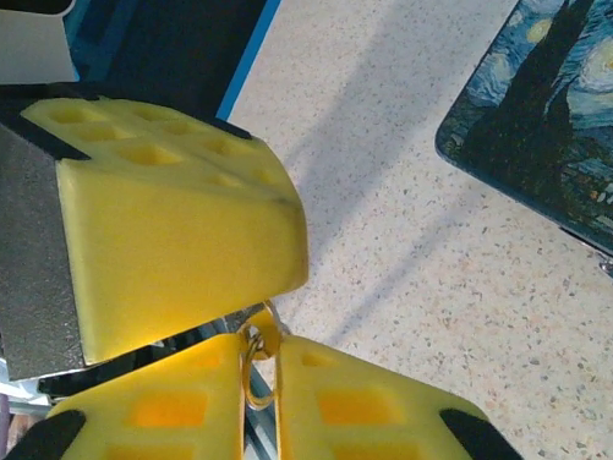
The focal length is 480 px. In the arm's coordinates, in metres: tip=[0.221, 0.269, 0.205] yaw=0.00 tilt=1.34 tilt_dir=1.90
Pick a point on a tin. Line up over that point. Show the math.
Tin: pixel (563, 116)
Where the gripper would land: (259, 359)
Gap right in the picture ≈ 0.043 m
Gap up in the picture ≈ 0.105 m
Picture right, in the arm's axes = (cos(yaw), sin(yaw)) = (cos(0.00), sin(0.00)) = (1.000, 0.000)
Picture up, in the arm's axes = (-sin(yaw), cos(yaw)) = (0.000, 1.000)
Move = gap right × picture right + gap up × picture up = 0.043 × (1.000, 0.000) + 0.105 × (0.000, 1.000) = (0.043, 0.105) m
New position = tip + move = (0.221, 0.269) + (0.043, 0.105) = (0.264, 0.374) m
Length of the move = √(0.043² + 0.105²) = 0.113 m
Already lined up (within 0.02 m)? 0.113 ≥ 0.02, so no
